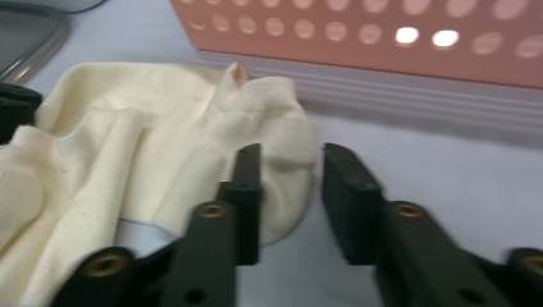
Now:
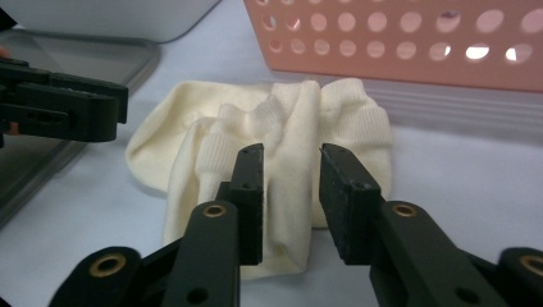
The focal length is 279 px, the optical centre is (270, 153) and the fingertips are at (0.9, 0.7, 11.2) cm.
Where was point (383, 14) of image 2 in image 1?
out of view
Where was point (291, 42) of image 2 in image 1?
[213, 18]
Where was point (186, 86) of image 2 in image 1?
[86, 68]
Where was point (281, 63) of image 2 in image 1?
[205, 42]
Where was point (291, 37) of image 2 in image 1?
[212, 13]
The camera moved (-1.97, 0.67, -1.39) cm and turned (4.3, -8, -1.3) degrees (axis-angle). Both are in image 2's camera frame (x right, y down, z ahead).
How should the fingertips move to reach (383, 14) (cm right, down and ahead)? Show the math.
Same point in image 1: out of view, so can't triangulate
Depth ≈ 12.9 cm
Right of the camera = (x - centre x) * depth / focal length = (383 - 270) * 12.9 / 279 = 5.2 cm
Down from the camera = (y - centre y) * depth / focal length = (14 - 153) * 12.9 / 279 = -6.4 cm
Offset = (right, down, depth) - fingertips = (5.2, -6.4, 12.9) - (0.9, 0.7, 11.2) = (4.3, -7.1, 1.7) cm
Between the fingers? no
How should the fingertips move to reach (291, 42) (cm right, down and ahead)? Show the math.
Same point in image 1: (213, 18)
Lens distortion: small
Corrected for the turn = (213, 18) rotated by (-4.3, 8, 1.3) degrees = (257, 44)
Disparity in x = 257 - 291 = -34 px
Pixels from centre = 257 - 270 = -13 px
Depth = (focal length * move right - pixels from centre * move ahead) / disparity = (279 * (-1.97) - (-13) * (-1.39)) / (-34) = (-549.63 - 18.07) / (-34) = -567.7 / (-34) = 16.7 cm
Right of the camera = (x - centre x) * depth / focal length = (291 - 270) * 16.7 / 279 = 1.3 cm
Down from the camera = (y - centre y) * depth / focal length = (42 - 153) * 16.7 / 279 = -6.6 cm
Offset = (right, down, depth) - fingertips = (1.3, -6.6, 16.7) - (0.9, 0.7, 11.2) = (0.4, -7.3, 5.5) cm
Between the fingers? no
